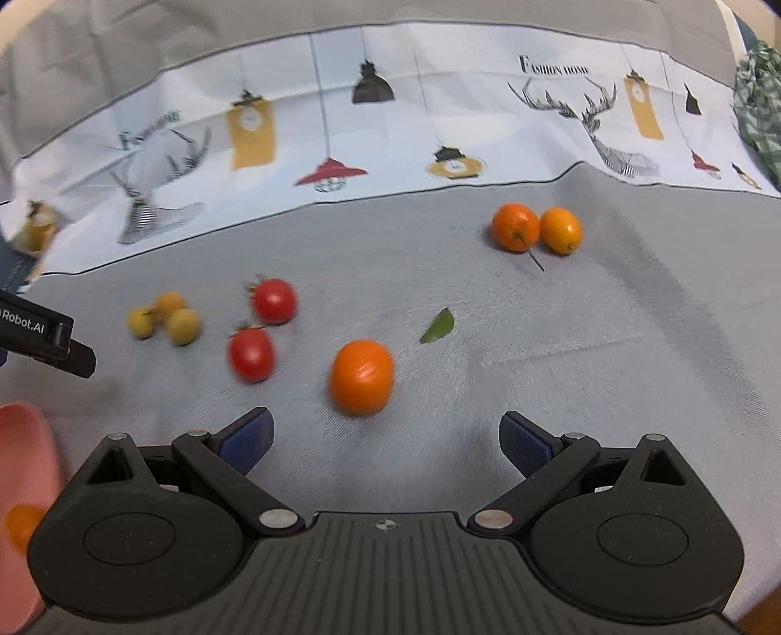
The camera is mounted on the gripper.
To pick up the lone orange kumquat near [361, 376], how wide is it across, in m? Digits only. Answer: 0.034
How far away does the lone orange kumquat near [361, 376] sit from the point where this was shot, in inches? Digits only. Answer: 7.1
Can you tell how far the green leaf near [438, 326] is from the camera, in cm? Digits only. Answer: 23.3
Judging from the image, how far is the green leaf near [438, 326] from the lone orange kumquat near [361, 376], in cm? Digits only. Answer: 7.4
